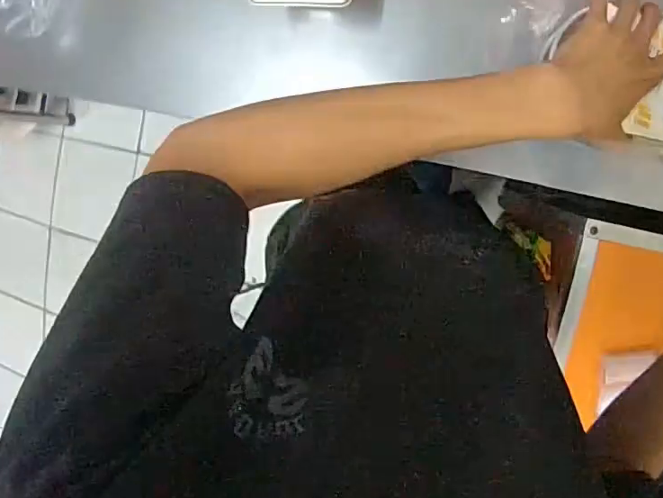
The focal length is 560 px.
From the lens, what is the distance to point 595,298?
615 mm

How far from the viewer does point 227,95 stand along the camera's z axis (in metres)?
0.63

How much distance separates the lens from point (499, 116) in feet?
1.08

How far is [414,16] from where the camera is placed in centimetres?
58.6

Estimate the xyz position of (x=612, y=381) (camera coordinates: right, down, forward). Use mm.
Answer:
(334, 167, 594)

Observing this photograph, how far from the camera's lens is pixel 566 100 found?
13.03 inches

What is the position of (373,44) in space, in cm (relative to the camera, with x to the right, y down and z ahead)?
(4.8, -22.9, 59.4)

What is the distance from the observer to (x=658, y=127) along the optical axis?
0.40 meters

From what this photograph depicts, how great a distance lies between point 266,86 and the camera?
61.3cm

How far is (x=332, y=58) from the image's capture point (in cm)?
60.3

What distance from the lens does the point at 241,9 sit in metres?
0.62

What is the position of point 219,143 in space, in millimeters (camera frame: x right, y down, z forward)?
(-68, -63, 327)
